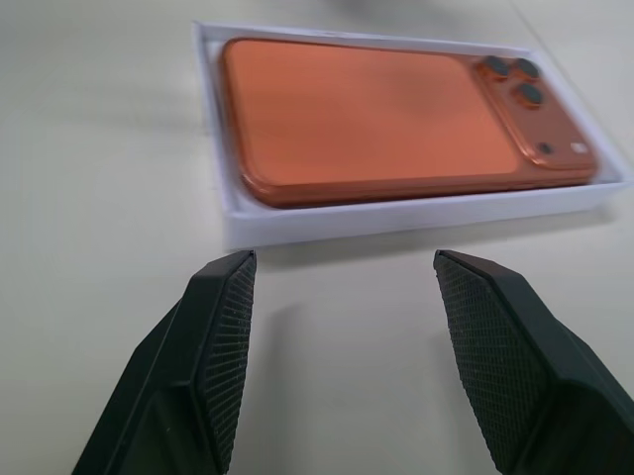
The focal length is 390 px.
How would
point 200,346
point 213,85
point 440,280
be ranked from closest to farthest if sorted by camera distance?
point 200,346 < point 440,280 < point 213,85

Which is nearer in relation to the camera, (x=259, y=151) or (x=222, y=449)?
(x=222, y=449)

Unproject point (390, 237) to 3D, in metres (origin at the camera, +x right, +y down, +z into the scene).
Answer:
(0.031, 0.000, 0.152)

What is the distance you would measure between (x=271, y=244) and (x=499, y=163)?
0.100 m

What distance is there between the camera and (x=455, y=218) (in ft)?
0.520

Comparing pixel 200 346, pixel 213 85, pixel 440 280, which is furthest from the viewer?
pixel 213 85

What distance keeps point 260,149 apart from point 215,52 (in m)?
0.070

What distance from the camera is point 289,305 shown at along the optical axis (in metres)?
0.126

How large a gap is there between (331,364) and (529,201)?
4.40 inches

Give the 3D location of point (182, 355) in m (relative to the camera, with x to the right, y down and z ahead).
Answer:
(-0.020, 0.019, 0.061)

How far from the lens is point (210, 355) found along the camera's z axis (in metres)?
0.062

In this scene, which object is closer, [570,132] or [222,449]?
[222,449]

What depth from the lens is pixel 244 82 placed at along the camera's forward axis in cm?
14.6

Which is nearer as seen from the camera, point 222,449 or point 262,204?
point 222,449

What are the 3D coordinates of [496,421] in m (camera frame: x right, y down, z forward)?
(0.034, 0.033, 0.070)

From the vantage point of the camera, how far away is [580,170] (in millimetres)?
174

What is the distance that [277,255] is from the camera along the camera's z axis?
136mm

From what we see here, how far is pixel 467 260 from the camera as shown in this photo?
86 mm

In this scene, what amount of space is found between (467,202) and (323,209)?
5.8cm

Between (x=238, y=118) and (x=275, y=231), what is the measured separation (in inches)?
1.67

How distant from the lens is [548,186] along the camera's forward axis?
17.3 centimetres

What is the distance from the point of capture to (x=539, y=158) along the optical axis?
167mm

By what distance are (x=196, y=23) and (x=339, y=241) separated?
0.116 m
